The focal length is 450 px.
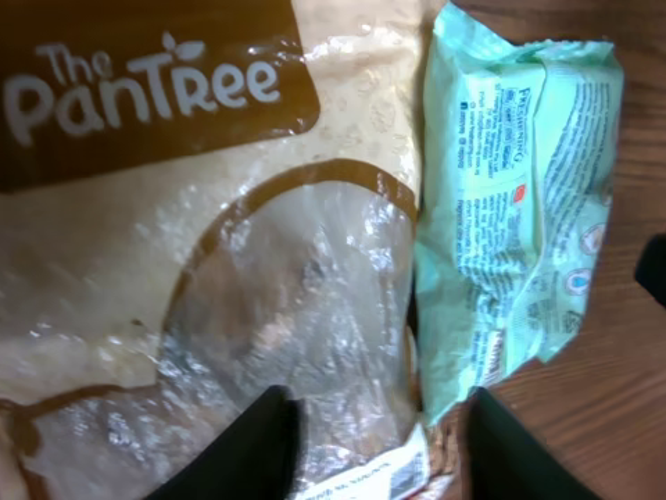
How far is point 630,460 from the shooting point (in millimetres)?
261

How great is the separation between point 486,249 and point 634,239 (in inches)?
4.48

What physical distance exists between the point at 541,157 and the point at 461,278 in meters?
0.04

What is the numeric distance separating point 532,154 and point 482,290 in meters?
0.04

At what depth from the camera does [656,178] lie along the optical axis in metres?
0.19

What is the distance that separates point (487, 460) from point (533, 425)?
0.563 feet

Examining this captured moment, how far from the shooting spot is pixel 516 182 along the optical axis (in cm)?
12.7

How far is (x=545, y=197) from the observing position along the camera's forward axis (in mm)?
135

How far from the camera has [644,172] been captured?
184 mm

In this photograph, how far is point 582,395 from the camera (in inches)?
8.76

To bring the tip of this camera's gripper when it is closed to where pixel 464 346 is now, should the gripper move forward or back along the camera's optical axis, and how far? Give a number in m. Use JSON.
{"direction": "forward", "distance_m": 0.046}

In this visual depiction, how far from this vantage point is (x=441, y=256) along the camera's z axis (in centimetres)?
13.1

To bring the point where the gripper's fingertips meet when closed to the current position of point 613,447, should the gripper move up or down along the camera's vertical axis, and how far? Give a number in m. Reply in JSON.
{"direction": "down", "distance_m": 0.083}

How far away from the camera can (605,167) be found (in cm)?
13.8

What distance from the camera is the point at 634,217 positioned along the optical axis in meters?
0.19

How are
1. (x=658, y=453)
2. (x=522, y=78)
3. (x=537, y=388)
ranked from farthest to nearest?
(x=658, y=453) → (x=537, y=388) → (x=522, y=78)

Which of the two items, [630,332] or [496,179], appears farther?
[630,332]

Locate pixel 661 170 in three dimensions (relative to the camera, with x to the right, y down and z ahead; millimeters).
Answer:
(146, -36, 187)

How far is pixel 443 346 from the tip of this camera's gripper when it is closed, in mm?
54

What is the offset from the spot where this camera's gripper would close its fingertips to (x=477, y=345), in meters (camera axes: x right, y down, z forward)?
(0.039, -0.004, 0.046)

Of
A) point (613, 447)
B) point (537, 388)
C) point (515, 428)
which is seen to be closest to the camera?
point (515, 428)

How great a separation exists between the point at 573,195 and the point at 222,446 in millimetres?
126

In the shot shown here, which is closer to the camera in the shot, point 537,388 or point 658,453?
point 537,388

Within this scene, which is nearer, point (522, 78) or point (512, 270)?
point (522, 78)

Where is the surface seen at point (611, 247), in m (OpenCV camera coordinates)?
(0.126, -0.001, 0.193)

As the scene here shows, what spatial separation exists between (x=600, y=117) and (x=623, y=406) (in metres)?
0.19

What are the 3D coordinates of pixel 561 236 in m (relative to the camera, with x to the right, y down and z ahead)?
(0.076, -0.004, 0.145)
